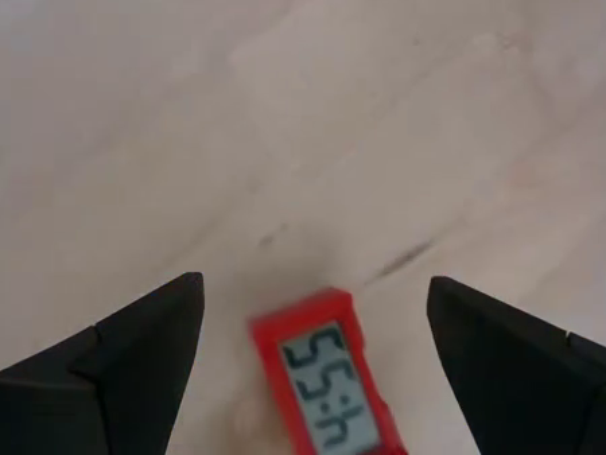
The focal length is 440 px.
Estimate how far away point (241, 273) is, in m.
0.15
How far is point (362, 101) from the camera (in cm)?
16.0
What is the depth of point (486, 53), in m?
0.17
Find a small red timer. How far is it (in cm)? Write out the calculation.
Location: (330, 387)
Edge pixels: (276, 403), (369, 370)
Apparent size = √((369 - 276)² + (403 - 370)²) = 99 px
Physical size ≈ 3.2 cm
Distance from the camera = focal length · physical size / apparent size = 440 · 3.2 / 99 = 14.2 cm
